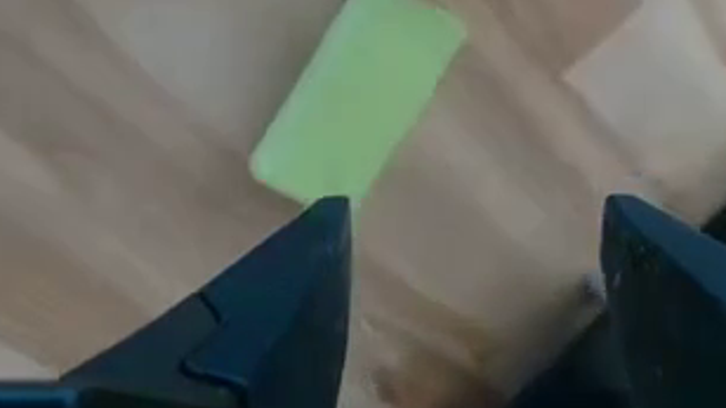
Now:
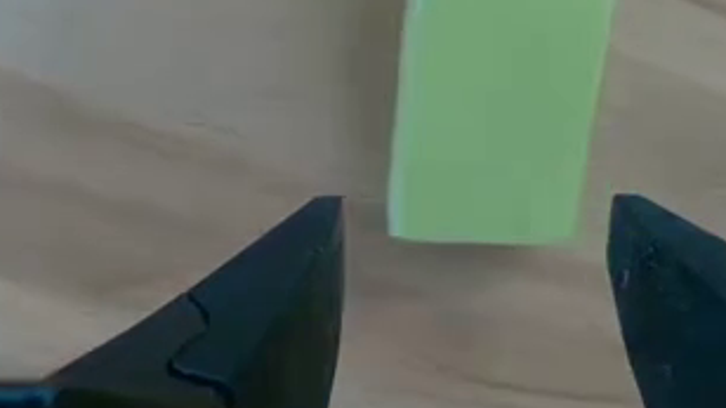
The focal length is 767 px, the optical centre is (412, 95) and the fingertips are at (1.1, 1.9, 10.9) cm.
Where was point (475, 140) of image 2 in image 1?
[327, 141]
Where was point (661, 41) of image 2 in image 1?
[437, 133]
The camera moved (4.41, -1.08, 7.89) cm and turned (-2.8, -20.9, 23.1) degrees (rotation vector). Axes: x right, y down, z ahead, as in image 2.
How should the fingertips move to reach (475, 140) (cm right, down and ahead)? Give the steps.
Match in image 1: (327, 141)
Lens distortion: small
Corrected for the turn = (327, 141) rotated by (2.8, 20.9, -23.1) degrees = (622, 78)
Shift in x = 622 - 475 = 147 px
Pixels from centre = 622 - 412 = 210 px
Depth = (focal length * move right - pixels from centre * move ahead) / shift = (767 * 4.41 - 210 * 7.89) / 147 = (3382.47 - 1656.9) / 147 = 1725.57 / 147 = 11.7 cm
Right of the camera = (x - centre x) * depth / focal length = (475 - 412) * 11.7 / 767 = 1.0 cm
Down from the camera = (y - centre y) * depth / focal length = (140 - 95) * 11.7 / 767 = 0.7 cm
Offset = (right, down, depth) - fingertips = (1.0, 0.7, 11.7) - (1.1, 1.9, 10.9) = (-0.1, -1.2, 0.8) cm
If I closed now, would that point be between the fingertips? maybe
